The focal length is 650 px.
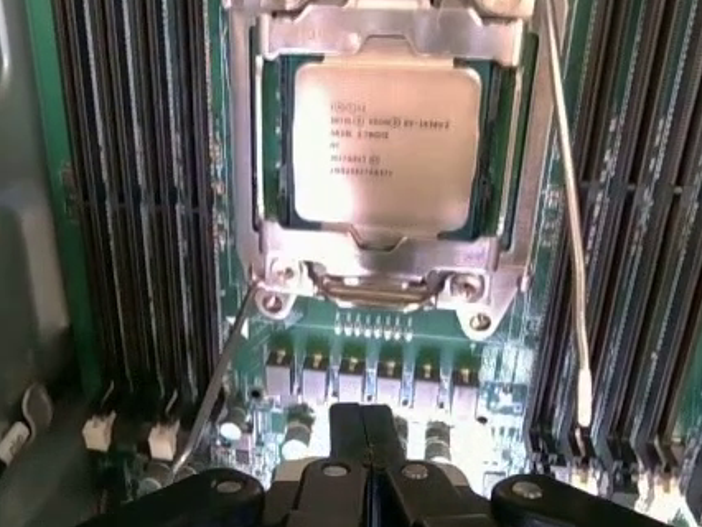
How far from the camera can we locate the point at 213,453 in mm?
209

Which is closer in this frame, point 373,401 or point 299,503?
point 299,503

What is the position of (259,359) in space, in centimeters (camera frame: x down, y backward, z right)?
(2.8, -19.2, -2.7)

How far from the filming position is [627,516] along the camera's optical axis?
99 mm

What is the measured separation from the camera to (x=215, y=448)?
0.684 feet

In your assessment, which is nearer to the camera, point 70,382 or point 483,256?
point 483,256

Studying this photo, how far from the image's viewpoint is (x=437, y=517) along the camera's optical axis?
9.3cm

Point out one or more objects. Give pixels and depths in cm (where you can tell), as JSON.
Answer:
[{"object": "cpu", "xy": [383, 145], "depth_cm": 15.3}, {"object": "thin wire lever", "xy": [579, 274]}]

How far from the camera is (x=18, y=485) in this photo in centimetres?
17.8

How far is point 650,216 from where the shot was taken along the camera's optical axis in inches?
6.23

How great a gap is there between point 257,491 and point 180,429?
0.315 feet

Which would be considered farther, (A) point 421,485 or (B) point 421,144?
(B) point 421,144

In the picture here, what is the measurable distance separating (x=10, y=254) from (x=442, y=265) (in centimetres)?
11.5

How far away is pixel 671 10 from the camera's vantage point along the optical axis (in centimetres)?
14.0

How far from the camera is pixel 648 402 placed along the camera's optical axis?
0.180m

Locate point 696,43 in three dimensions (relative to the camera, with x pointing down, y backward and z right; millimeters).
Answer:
(-47, -142, 74)

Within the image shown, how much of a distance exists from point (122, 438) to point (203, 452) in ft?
0.092

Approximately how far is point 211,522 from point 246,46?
0.349ft
